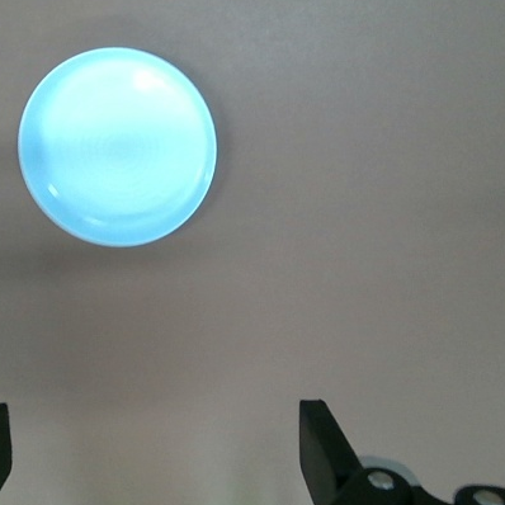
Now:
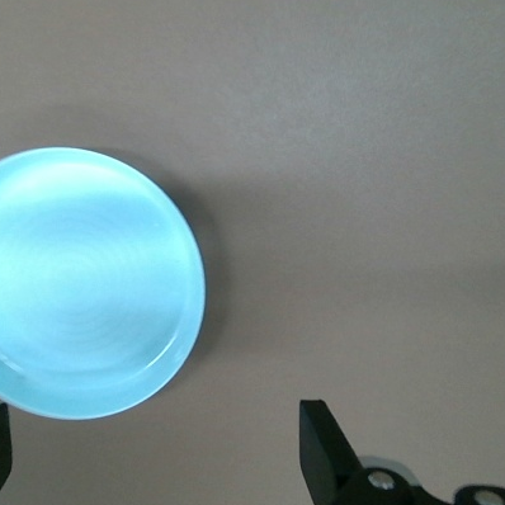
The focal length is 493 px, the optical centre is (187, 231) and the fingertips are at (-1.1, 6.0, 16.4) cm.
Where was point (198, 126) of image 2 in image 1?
[217, 38]
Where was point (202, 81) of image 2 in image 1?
[220, 3]
